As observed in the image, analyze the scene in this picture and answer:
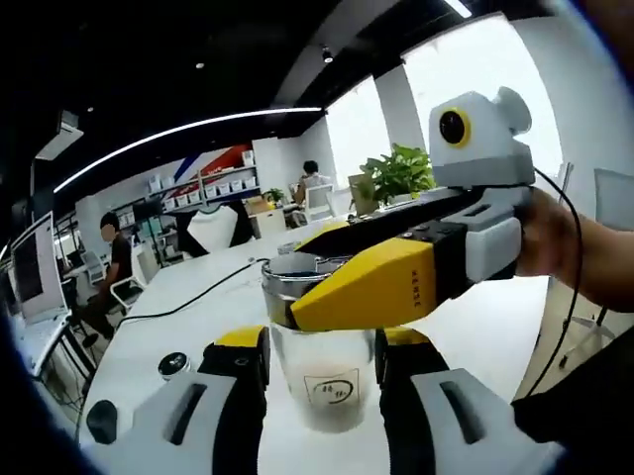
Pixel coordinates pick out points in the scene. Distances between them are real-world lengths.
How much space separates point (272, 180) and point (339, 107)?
2.462m

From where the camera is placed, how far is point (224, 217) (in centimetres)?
116.8

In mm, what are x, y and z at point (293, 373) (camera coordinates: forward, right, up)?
(92, -16, -72)

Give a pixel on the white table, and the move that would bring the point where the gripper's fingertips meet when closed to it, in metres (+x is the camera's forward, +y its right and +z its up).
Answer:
(230, 309), offset (0.312, -0.218, -0.122)

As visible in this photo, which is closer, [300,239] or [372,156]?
[300,239]

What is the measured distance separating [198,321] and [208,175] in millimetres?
5017

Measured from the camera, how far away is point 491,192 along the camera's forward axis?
0.088 m

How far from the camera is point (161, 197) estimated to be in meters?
3.933

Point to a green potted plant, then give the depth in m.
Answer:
(396, 173), 0.853 m

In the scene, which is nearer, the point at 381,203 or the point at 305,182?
the point at 381,203

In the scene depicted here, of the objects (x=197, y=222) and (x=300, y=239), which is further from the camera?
(x=197, y=222)

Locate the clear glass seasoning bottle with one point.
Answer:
(327,381)

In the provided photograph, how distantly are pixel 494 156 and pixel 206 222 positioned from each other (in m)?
1.306

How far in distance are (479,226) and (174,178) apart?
5.732 meters

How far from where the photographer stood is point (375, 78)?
8.158ft

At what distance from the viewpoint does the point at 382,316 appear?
6.0 cm

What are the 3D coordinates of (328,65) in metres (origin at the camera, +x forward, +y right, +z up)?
(2.411, 0.073, 2.618)

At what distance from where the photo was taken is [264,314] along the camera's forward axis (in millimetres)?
400

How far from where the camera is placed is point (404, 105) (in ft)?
7.563

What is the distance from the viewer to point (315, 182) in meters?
2.850
